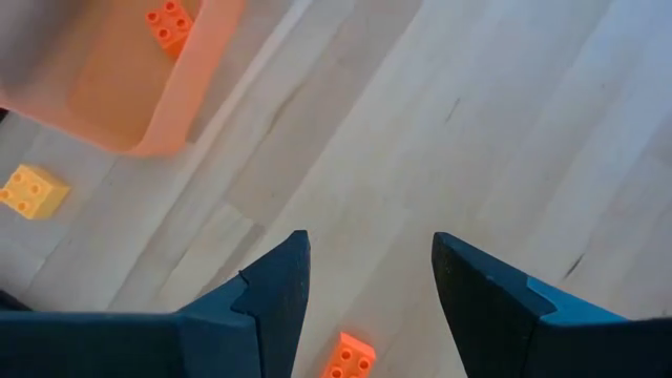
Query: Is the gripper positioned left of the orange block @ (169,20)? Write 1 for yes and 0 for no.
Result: 0
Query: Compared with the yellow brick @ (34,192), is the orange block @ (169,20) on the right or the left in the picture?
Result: right
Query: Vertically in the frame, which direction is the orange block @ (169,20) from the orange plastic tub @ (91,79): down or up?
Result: up
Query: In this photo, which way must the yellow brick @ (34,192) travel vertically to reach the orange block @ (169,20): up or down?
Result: up
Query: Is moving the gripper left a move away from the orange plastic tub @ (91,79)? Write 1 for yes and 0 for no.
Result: 0
